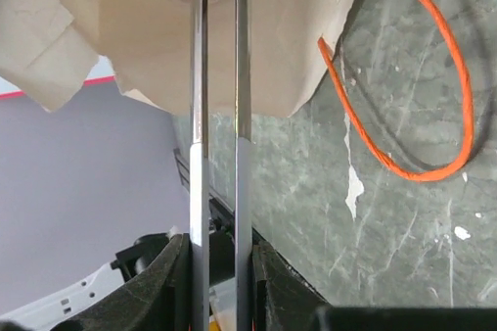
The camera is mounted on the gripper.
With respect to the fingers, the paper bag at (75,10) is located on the left.
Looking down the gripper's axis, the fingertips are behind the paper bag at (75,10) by 13.8 cm.
